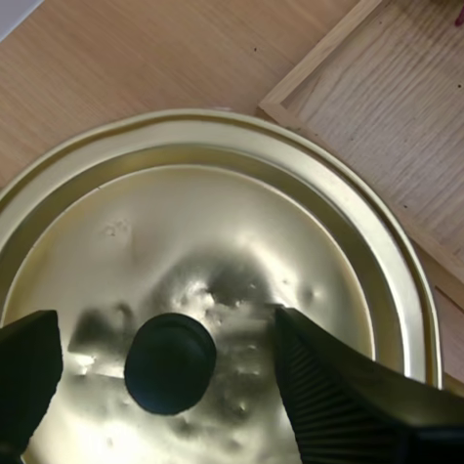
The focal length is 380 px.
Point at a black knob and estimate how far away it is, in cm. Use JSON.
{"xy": [172, 357], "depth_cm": 10.1}
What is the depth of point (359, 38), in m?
0.21
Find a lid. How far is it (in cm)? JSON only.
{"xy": [206, 215], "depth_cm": 13.5}
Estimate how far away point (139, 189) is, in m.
0.14
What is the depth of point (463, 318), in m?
0.20
